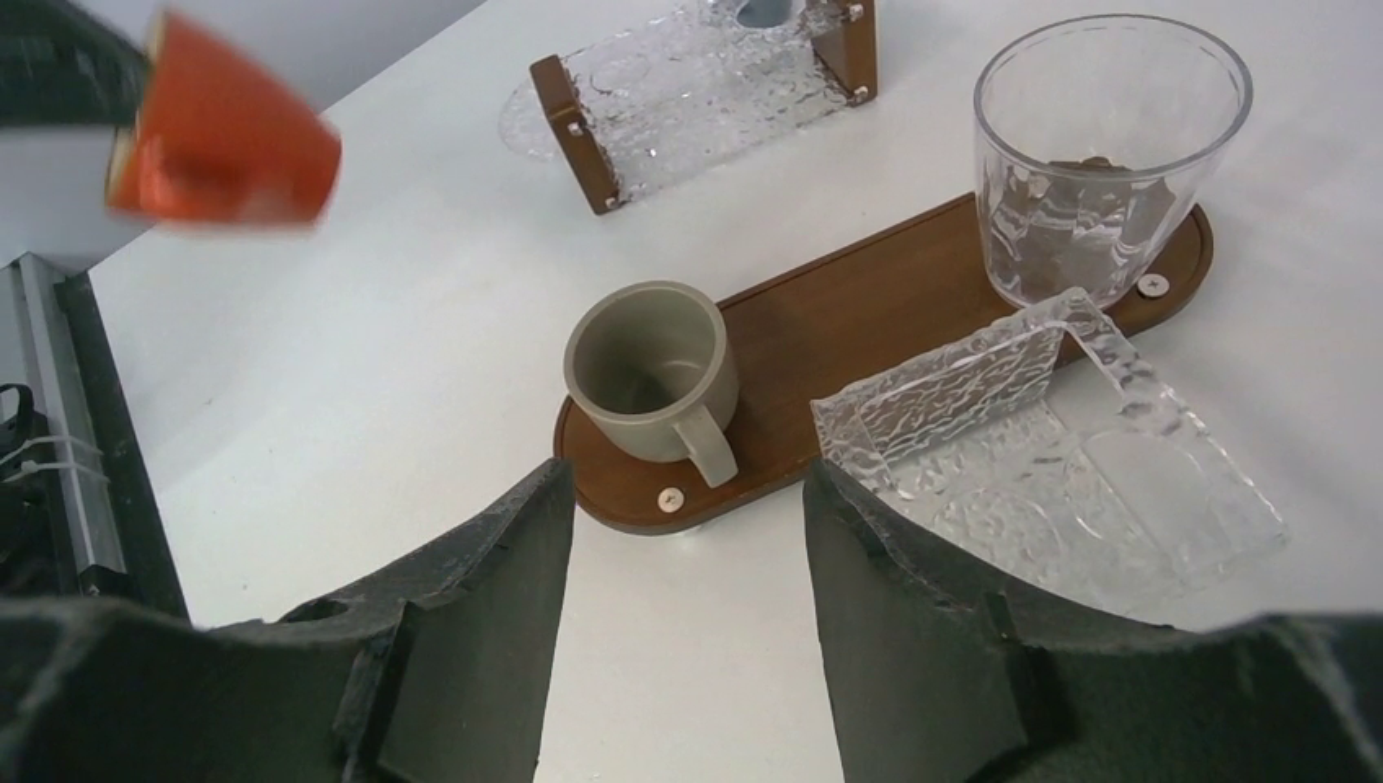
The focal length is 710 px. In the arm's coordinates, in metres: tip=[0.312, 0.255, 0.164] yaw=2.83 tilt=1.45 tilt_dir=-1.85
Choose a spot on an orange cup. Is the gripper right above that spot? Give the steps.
Orange cup: at (227, 154)
Spot straight below the gripper: (799, 636)
Error right in the picture ≈ -0.128 m
Error up in the picture ≈ 0.101 m
Picture right, in the arm's axes = (cos(yaw), sin(yaw)) = (cos(2.83), sin(2.83)) = (-0.952, 0.307)
Picture up, in the arm's axes = (-sin(yaw), cos(yaw)) = (-0.307, -0.952)
Move = error right × picture right + error up × picture up = -0.128 × (-0.952, 0.307) + 0.101 × (-0.307, -0.952) = (0.091, -0.135) m
Target = tip + move = (0.312, 0.255) + (0.091, -0.135) = (0.403, 0.120) m
Length of the move = √(0.091² + (-0.135)²) = 0.163 m
Lined up (within 0.02 m)? 0.163 ≥ 0.02, so no
